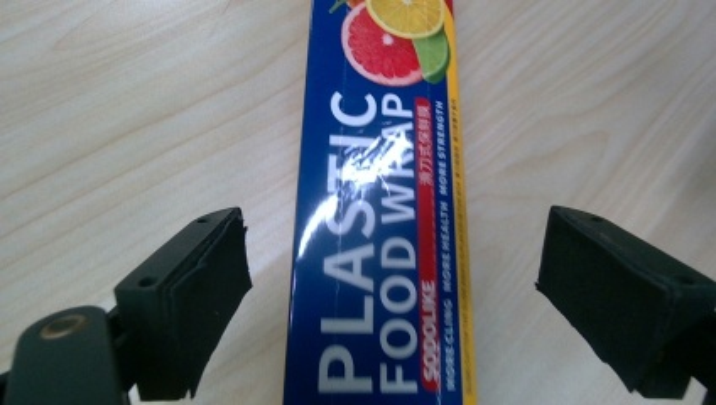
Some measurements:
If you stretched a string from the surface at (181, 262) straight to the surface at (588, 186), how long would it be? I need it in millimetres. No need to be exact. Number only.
186
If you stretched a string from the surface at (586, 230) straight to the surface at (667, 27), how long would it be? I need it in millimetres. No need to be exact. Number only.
226
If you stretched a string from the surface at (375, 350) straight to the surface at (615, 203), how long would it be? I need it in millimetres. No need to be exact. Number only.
155
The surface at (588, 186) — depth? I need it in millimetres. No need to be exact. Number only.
180
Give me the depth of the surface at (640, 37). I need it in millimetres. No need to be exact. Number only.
214
